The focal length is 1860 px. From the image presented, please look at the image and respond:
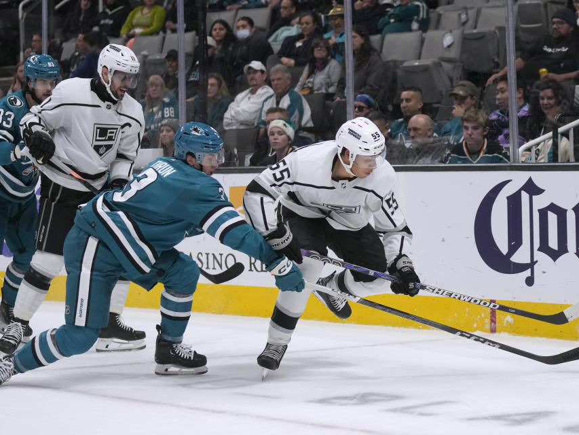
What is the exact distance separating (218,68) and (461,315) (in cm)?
308

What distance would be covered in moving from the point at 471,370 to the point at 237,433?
2.30 meters

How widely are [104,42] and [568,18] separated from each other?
4.78m

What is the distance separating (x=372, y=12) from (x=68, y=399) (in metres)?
4.70

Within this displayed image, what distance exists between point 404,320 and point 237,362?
2054mm

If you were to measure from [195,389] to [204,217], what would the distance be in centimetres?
71

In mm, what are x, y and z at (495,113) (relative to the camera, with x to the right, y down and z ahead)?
(1066, -536, 9623)

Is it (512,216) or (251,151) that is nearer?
(512,216)

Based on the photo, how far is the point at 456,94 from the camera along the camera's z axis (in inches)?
392

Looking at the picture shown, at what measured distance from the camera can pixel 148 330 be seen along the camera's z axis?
10275 millimetres

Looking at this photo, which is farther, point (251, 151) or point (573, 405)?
point (251, 151)

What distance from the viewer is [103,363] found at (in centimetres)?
813

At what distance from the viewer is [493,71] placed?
31.6 ft

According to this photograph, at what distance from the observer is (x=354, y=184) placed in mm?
7543

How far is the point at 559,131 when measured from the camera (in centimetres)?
915

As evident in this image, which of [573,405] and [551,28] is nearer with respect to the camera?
[573,405]

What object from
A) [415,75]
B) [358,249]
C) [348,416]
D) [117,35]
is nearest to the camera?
[348,416]

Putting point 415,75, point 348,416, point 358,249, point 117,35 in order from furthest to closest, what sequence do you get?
1. point 117,35
2. point 415,75
3. point 358,249
4. point 348,416

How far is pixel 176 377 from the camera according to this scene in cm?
743

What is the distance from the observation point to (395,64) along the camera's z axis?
10460mm

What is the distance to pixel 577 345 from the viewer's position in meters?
8.72

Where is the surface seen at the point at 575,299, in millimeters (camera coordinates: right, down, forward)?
(1362, 389, 8834)

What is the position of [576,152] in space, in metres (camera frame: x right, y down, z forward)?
(1.39, -0.31, 9.02)
